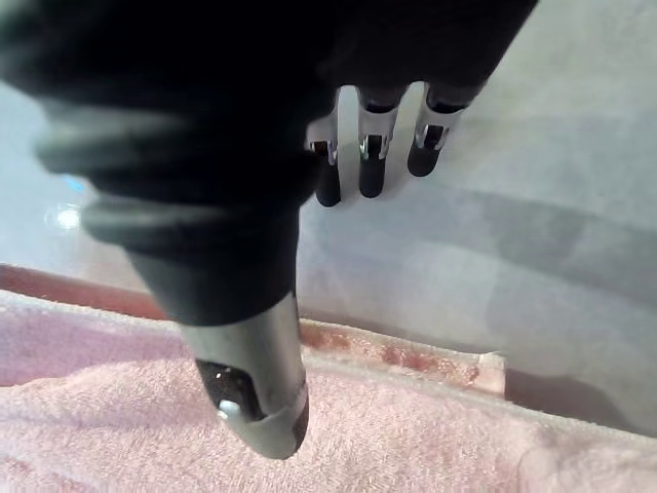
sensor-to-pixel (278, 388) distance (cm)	7.2
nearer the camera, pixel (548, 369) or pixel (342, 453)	pixel (342, 453)
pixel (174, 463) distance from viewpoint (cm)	15.4
